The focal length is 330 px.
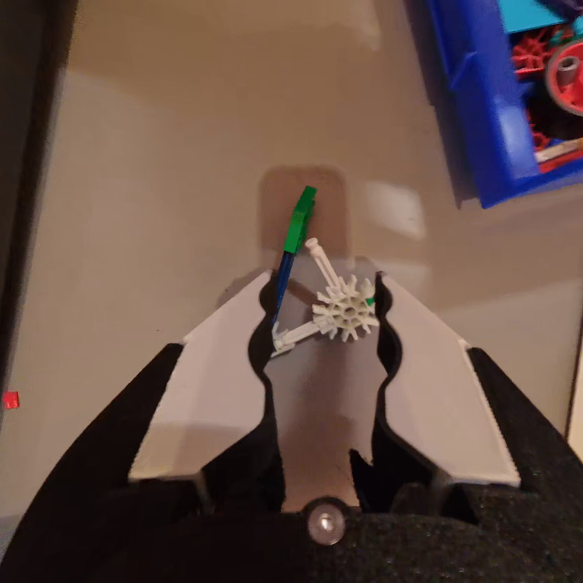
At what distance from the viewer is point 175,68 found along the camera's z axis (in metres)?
0.201

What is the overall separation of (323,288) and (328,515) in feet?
0.464

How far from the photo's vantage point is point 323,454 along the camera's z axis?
182 millimetres

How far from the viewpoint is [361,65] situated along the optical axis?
194 mm

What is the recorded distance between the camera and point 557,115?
0.161 metres

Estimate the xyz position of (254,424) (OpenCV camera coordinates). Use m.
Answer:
(-0.008, 0.028, 0.070)

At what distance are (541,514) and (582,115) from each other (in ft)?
0.625

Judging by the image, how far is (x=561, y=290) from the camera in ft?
0.580

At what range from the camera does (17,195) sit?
188 mm

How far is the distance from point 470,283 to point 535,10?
14.1cm

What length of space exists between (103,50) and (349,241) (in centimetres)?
17.0

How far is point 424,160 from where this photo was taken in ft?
0.616

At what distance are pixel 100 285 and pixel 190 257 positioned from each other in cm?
5.1

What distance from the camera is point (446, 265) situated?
18.3 cm

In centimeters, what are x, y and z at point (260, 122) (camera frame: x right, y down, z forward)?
(-1.6, -9.4, 19.6)

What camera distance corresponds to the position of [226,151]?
197mm

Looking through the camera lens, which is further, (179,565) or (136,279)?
(136,279)

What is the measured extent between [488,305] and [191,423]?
0.569 feet

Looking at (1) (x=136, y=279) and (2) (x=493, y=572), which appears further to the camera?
(1) (x=136, y=279)

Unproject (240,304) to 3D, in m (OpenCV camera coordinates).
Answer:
(-0.016, 0.005, 0.112)
